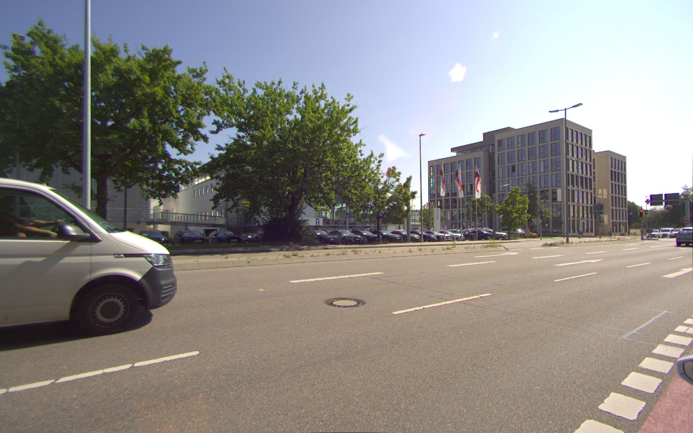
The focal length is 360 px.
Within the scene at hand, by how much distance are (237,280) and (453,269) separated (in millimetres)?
6192

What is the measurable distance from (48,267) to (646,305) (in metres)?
9.34

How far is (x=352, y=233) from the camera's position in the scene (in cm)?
3360

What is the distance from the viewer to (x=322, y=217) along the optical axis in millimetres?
50280

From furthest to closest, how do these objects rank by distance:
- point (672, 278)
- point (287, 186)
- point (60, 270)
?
point (287, 186), point (672, 278), point (60, 270)

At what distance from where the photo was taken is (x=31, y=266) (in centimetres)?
411

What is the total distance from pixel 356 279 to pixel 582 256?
474 inches

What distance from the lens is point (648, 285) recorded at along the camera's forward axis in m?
8.37

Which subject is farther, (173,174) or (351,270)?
(173,174)

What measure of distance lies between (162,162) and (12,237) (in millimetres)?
19071

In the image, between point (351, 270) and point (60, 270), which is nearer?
point (60, 270)

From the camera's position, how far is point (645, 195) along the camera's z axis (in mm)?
58782

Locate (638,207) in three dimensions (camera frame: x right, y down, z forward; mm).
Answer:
(31246, -1210, 38418)

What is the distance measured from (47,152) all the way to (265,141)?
37.2 feet

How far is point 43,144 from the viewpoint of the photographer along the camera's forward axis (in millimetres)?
16799

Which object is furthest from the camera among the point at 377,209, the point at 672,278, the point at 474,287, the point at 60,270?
the point at 377,209

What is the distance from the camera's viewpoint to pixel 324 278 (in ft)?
28.5

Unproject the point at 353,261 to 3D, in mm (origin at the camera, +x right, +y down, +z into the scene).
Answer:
(144, 1384, 12135)

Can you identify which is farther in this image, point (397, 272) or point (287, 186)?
point (287, 186)

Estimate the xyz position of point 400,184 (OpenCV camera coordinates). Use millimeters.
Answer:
(4775, -3092, 32898)

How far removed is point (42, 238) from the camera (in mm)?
4290

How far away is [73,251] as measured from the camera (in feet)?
14.6

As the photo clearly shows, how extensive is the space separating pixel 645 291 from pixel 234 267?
1004 centimetres
